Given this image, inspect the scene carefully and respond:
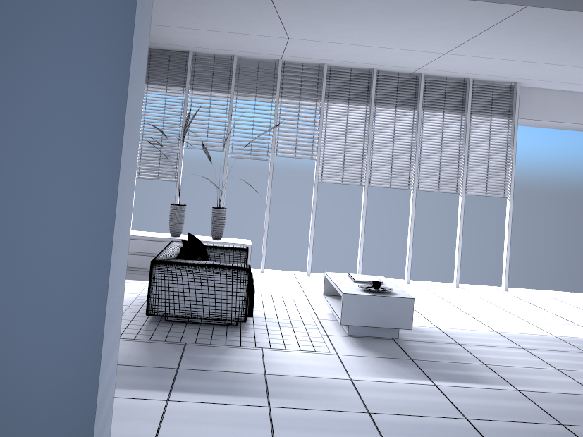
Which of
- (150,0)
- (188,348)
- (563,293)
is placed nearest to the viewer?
(150,0)

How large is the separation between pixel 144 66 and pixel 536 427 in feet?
10.3

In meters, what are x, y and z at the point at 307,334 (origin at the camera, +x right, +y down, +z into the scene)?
(0.14, 1.01, 5.68)

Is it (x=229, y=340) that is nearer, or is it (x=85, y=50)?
(x=85, y=50)

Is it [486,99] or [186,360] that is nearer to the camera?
[186,360]

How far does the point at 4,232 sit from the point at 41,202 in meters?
0.19

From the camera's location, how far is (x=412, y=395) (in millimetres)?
4318

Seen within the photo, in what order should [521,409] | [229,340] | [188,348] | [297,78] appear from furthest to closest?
[297,78] → [229,340] → [188,348] → [521,409]

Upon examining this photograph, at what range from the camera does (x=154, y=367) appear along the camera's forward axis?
4.40 m

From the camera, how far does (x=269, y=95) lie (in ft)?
29.8

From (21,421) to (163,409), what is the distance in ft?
3.75

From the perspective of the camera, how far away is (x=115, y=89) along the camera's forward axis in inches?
101

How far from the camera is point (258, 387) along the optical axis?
4201 mm

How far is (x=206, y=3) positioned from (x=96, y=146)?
3956 mm

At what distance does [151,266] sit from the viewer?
5502mm

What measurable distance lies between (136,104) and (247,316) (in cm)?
344

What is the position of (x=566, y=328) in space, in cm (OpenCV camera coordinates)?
(296, 117, 695)

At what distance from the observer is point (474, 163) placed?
9.19 m

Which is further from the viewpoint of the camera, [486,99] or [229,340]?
[486,99]

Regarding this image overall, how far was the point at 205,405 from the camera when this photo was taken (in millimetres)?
3804

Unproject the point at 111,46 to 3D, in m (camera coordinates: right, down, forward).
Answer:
(-0.76, -0.73, 2.56)

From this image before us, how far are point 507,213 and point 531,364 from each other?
13.9ft

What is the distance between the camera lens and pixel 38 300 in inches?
103
